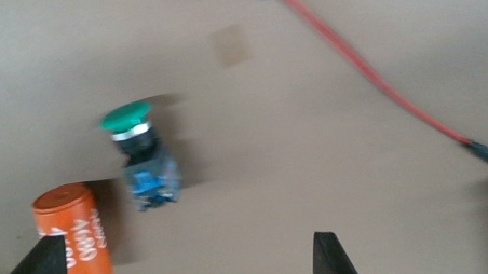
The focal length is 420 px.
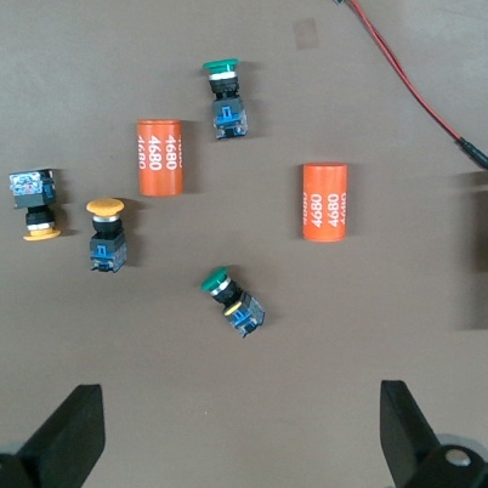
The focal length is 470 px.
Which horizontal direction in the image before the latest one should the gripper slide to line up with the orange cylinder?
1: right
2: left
2
